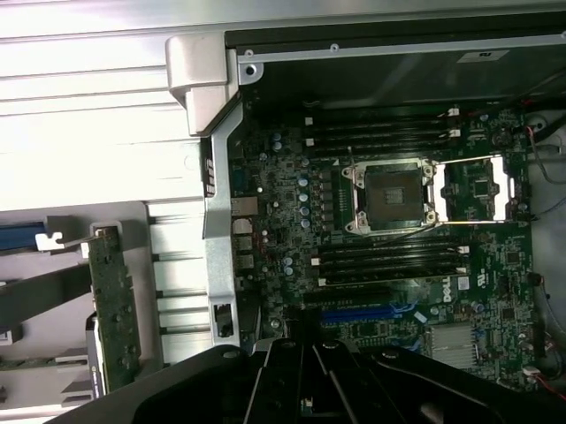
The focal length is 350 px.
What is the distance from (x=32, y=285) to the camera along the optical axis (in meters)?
0.273

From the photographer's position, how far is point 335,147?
347 millimetres

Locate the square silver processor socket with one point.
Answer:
(389, 199)

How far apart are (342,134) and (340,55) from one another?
14.6 centimetres

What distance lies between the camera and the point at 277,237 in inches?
13.50

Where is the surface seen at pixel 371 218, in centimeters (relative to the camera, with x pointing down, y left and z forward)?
(0.2, -9.0, 35.0)

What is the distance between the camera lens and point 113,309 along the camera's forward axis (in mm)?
311

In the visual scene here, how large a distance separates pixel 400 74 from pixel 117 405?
0.902ft

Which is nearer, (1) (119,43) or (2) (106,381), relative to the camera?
(2) (106,381)

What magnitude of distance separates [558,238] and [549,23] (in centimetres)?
24.2

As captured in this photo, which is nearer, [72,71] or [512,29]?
[512,29]

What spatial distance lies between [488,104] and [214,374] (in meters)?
0.375

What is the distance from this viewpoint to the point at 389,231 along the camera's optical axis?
35.2cm

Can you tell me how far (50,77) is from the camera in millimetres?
364

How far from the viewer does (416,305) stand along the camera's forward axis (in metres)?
0.355

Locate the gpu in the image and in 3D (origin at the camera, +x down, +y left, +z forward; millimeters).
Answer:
(113, 309), at (84, 151, 311)

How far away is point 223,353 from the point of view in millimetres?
101

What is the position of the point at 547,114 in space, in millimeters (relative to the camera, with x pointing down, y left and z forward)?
(-110, -285, 369)
